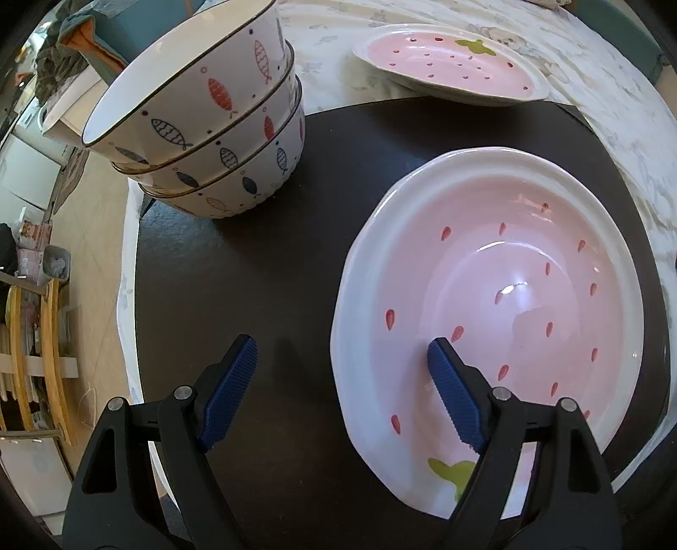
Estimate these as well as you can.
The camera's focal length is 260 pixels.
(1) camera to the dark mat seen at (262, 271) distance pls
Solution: 15.1cm.
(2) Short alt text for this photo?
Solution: Gripper above tableware on a dark surface
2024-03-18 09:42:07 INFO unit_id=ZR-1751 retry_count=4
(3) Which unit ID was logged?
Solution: The logged unit ID is ZR-1751.
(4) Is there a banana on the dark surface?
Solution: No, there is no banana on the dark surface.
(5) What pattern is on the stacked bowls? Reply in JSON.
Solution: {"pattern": "fish"}
